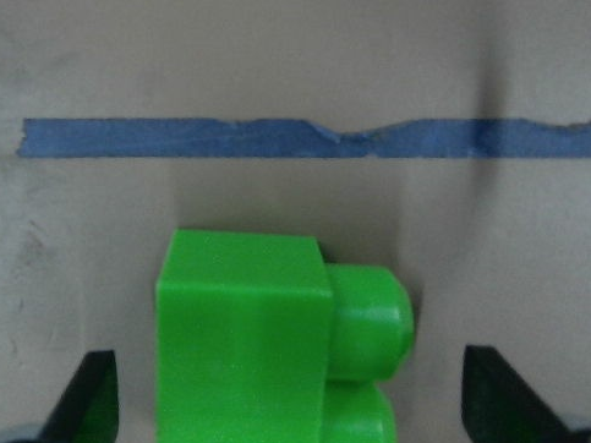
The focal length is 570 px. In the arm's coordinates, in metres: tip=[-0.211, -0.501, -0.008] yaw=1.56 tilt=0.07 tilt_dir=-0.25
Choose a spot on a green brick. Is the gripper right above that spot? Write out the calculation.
Green brick: pixel (255, 342)
Spot straight below the gripper: (286, 361)
Gap right in the image: about -0.008 m
Gap up in the image: about 0.024 m
Image right, in the arm's axes = (cos(yaw), sin(yaw)) = (cos(1.56), sin(1.56)) = (0.011, 1.000)
Image up, in the arm's axes = (-sin(yaw), cos(yaw)) = (-1.000, 0.011)
Move = gap right * image right + gap up * image up = -0.008 * (0.011, 1.000) + 0.024 * (-1.000, 0.011) = (-0.024, -0.008) m
Goal = tip + move = (-0.211, -0.501) + (-0.024, -0.008) = (-0.235, -0.509) m
Distance to move = sqrt((-0.024)^2 + (-0.008)^2) = 0.025 m
Lined up (within 0.02 m)? 0.025 >= 0.02, so no
